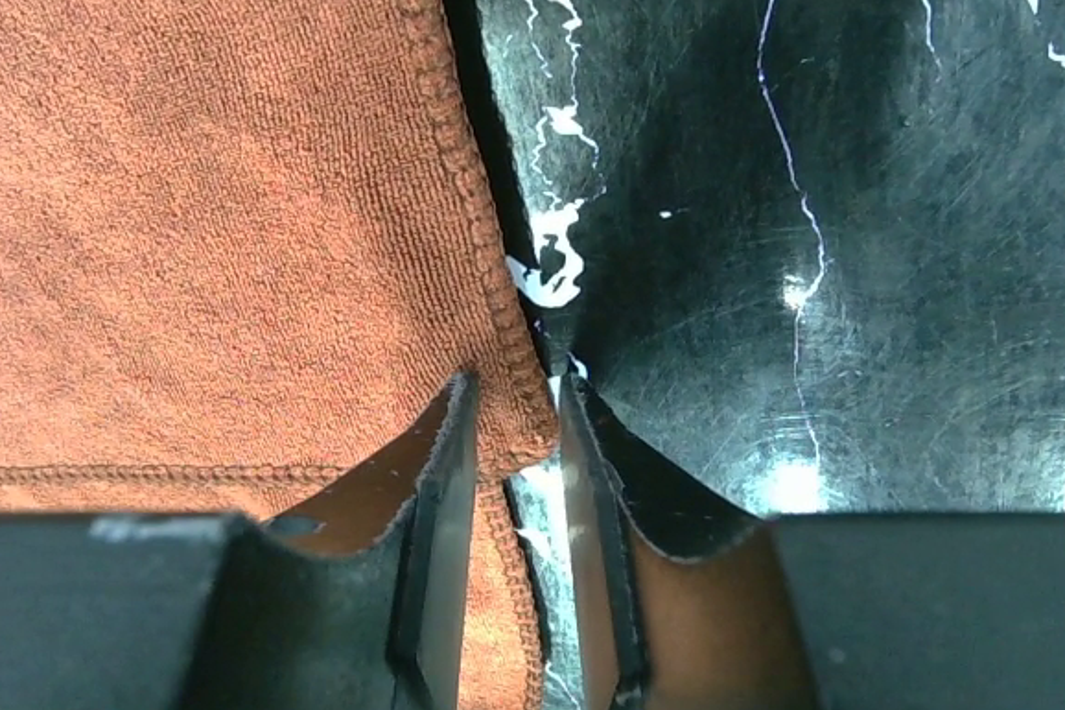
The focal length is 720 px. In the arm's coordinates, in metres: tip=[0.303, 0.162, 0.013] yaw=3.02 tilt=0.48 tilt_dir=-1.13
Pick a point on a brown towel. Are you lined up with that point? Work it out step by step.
Brown towel: pixel (216, 264)
Where the gripper would land: (517, 391)
Gap right in the image ~ -0.064 m
Gap up in the image ~ 0.023 m
Image right, in the arm's axes = (cos(yaw), sin(yaw)) = (cos(3.02), sin(3.02)) = (-0.993, 0.121)
Image up, in the arm's axes = (-sin(yaw), cos(yaw)) = (-0.121, -0.993)
Move = gap right * image right + gap up * image up = -0.064 * (-0.993, 0.121) + 0.023 * (-0.121, -0.993) = (0.061, -0.031) m
Goal = tip + move = (0.303, 0.162) + (0.061, -0.031) = (0.364, 0.131) m
Distance to move = sqrt(0.061**2 + (-0.031)**2) = 0.068 m
Lined up (within 0.02 m)? 0.068 >= 0.02, so no
